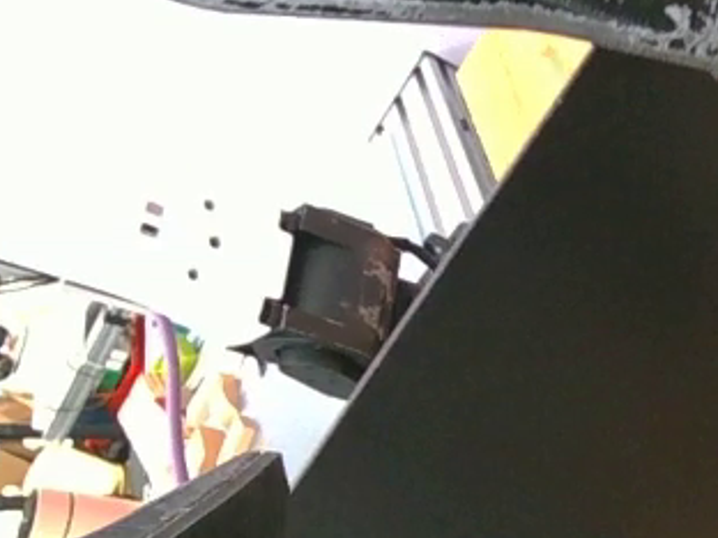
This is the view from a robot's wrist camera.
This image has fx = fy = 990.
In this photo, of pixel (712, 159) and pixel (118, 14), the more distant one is pixel (118, 14).
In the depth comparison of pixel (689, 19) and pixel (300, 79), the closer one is pixel (689, 19).
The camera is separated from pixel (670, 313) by 0.15 meters.
